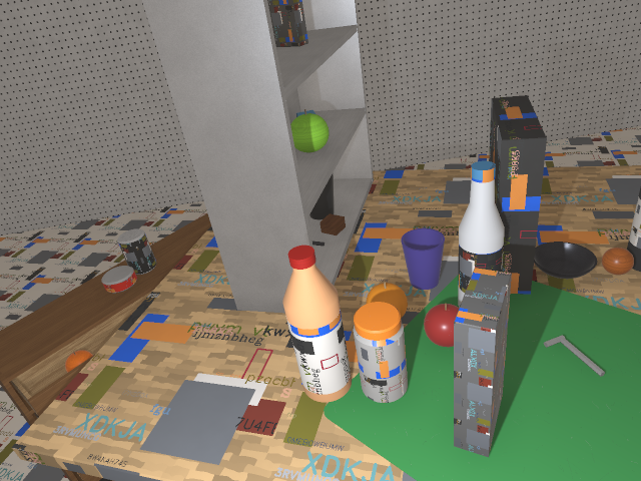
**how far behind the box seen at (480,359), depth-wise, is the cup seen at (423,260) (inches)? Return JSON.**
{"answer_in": 11.4}

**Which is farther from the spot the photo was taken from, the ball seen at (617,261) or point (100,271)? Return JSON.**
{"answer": "point (100,271)"}

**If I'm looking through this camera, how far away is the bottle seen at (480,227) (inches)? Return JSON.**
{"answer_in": 24.7}

